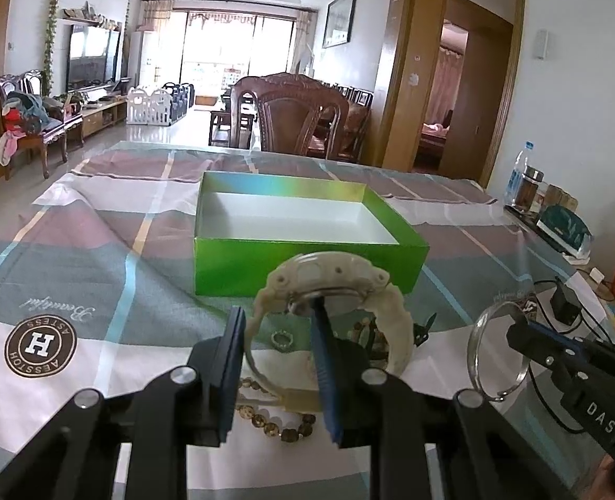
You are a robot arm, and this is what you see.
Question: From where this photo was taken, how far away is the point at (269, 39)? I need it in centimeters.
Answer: About 489.9 centimeters

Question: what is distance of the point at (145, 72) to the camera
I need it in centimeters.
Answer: About 459.3 centimeters

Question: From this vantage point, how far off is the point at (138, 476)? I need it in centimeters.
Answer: About 4.1 centimeters

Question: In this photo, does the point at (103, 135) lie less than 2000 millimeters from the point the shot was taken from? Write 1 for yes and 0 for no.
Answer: 0

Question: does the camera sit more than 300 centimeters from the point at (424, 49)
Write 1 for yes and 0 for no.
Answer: 0

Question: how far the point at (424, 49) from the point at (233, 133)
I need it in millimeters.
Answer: About 1834 millimeters

